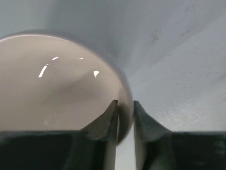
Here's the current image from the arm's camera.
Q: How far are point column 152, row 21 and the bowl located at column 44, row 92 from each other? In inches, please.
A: ~4.8 inches
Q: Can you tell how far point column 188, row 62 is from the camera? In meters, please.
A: ~0.155 meters
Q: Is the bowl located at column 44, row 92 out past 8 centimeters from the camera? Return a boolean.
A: true
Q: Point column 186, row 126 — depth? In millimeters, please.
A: ~199 millimeters
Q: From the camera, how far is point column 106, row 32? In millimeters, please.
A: ~148 millimeters
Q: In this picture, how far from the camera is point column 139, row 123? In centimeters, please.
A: ~9.0 centimeters
